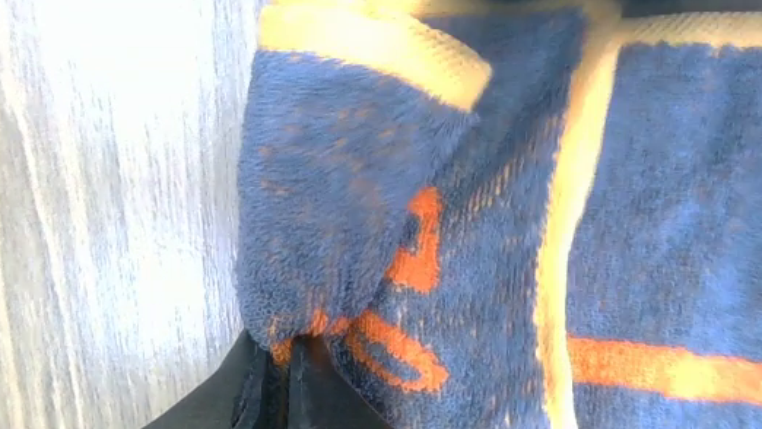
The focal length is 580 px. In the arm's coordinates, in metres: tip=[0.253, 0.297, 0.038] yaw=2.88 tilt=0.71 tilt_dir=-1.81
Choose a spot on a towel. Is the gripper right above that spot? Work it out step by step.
Towel: pixel (508, 199)
Going straight down, the gripper lands at: (287, 324)
Offset right in the image ≈ 0.054 m
Offset up in the image ≈ 0.035 m
Image right, in the arm's axes = (cos(yaw), sin(yaw)) = (cos(2.88), sin(2.88)) = (-0.966, 0.259)
Image up, in the arm's axes = (-sin(yaw), cos(yaw)) = (-0.259, -0.966)
Move = offset right × image right + offset up × image up = 0.054 × (-0.966, 0.259) + 0.035 × (-0.259, -0.966) = (-0.061, -0.020) m
Goal = tip + move = (0.253, 0.297) + (-0.061, -0.020) = (0.192, 0.277) m
Distance to move = √((-0.061)² + (-0.020)²) = 0.064 m
Lined up (within 0.02 m)? 0.064 ≥ 0.02, so no
